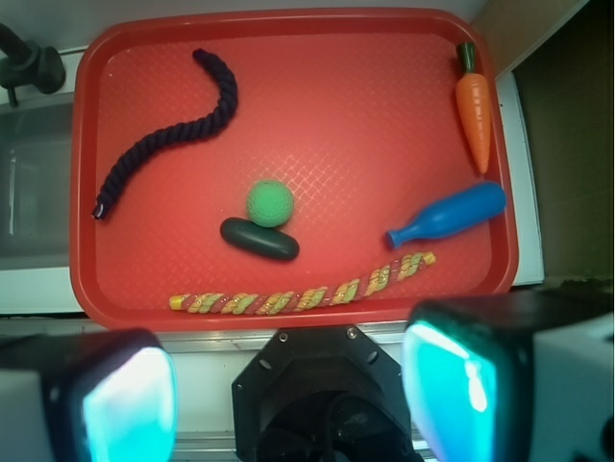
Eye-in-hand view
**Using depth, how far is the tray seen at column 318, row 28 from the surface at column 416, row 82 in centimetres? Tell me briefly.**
My estimate is 11.2 centimetres.

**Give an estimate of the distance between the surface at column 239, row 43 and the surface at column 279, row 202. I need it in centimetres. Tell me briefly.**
Best guess: 17.6 centimetres.

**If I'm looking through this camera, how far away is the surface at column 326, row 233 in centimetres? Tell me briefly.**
I'd say 29.4 centimetres.

